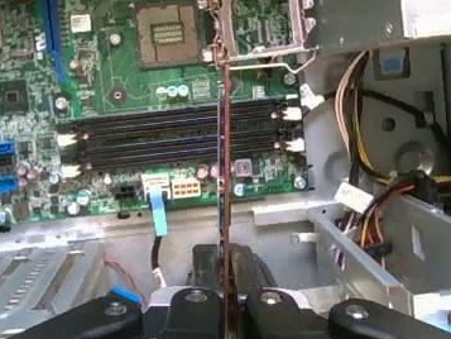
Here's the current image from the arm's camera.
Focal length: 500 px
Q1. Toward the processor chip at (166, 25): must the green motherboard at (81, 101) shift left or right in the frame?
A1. right

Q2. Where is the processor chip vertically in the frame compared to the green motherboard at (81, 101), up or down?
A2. up

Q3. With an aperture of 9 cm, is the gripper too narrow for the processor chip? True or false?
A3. False.

